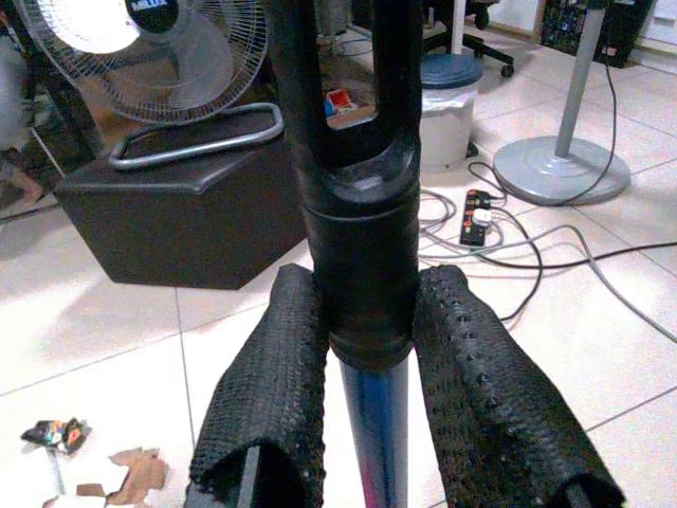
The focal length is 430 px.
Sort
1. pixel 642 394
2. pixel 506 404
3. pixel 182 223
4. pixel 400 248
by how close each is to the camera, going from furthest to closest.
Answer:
pixel 182 223, pixel 642 394, pixel 400 248, pixel 506 404

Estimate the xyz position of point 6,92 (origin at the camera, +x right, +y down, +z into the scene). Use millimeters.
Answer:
(-872, -414, 1106)

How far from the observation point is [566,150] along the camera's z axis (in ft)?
4.041

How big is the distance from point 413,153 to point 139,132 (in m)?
1.106

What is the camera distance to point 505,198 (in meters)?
1.191

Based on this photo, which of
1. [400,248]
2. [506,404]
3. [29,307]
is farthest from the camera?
[29,307]

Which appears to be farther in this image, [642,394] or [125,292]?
[125,292]

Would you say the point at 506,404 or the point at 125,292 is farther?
the point at 125,292

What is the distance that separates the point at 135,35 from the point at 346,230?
3.064ft

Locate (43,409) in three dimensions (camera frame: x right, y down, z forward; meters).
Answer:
(-0.602, 0.321, 0.860)

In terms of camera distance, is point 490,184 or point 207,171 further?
point 490,184

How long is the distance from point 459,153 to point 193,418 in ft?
3.364

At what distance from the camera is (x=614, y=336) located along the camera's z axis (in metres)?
0.854

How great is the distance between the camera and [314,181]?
75 millimetres

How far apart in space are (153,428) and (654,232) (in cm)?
121.7

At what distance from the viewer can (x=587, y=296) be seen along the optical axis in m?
0.926

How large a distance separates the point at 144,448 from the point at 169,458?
5.8cm

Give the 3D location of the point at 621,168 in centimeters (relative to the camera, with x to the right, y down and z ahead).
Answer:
(79.6, -23.3, 119.9)

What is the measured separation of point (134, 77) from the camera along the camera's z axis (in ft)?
2.817

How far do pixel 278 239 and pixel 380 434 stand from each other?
38.12 inches

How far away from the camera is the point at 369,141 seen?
2.94 inches

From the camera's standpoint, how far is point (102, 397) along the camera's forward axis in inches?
34.01

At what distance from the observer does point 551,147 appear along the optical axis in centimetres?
128.9
